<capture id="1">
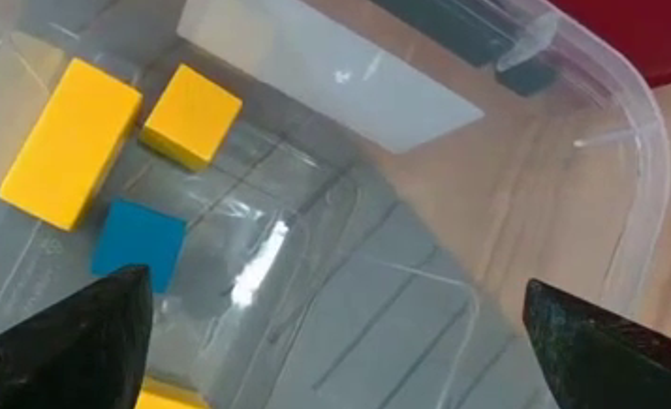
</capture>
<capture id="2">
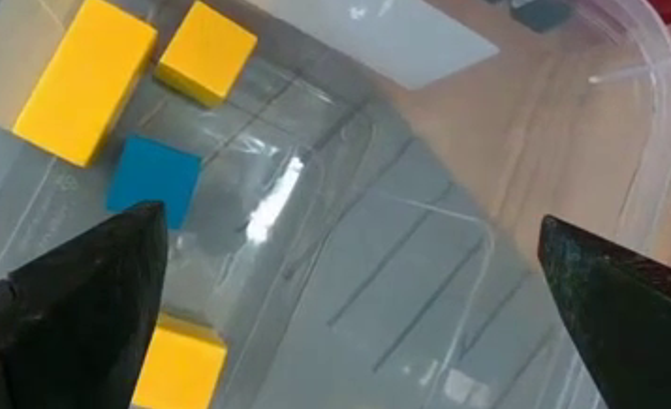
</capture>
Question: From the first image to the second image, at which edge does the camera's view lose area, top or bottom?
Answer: top

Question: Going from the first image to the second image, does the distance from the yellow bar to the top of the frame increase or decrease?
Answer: decrease

